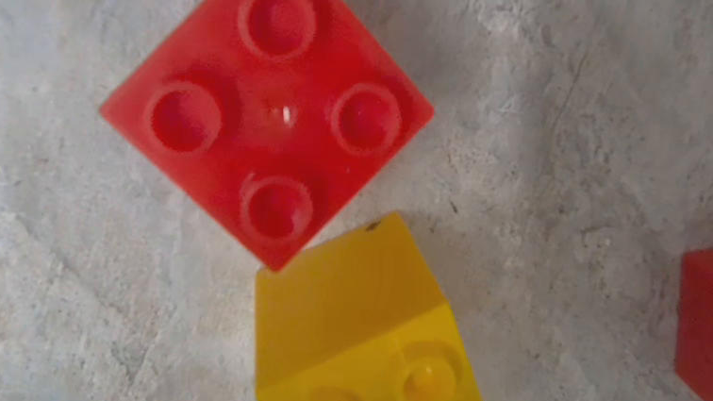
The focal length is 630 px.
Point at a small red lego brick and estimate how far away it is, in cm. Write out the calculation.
Position in the image: (267, 104)
Edges: (185, 191), (357, 18)
Size in the image = sqrt((357 - 185)**2 + (191 - 18)**2) = 244 px
True size ~ 3.2 cm
Depth = focal length * true size / size in the image = 630 * 3.2 / 244 = 8.3 cm
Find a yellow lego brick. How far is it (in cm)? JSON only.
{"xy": [368, 391], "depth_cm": 10.3}
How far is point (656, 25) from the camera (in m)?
0.136
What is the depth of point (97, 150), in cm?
11.8
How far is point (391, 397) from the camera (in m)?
0.104
